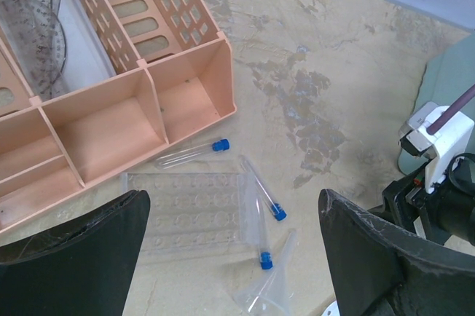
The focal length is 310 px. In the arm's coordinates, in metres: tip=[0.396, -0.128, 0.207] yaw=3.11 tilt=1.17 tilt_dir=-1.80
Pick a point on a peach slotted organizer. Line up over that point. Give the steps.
Peach slotted organizer: pixel (26, 153)
Spot straight below the gripper: (159, 218)
Error right in the image ≈ -0.121 m
Error up in the image ≈ 0.050 m
Image right, in the arm's axes = (cos(yaw), sin(yaw)) = (cos(3.11), sin(3.11)) = (-1.000, 0.032)
Image up, in the arm's axes = (-sin(yaw), cos(yaw)) = (-0.032, -1.000)
Move = error right × image right + error up × image up = -0.121 × (-1.000, 0.032) + 0.050 × (-0.032, -1.000) = (0.119, -0.054) m
Target = tip + move = (0.396, -0.128) + (0.119, -0.054) = (0.515, -0.182) m
Length of the move = √(0.119² + (-0.054)²) = 0.131 m
Already lined up (within 0.02 m)? 0.131 ≥ 0.02, so no
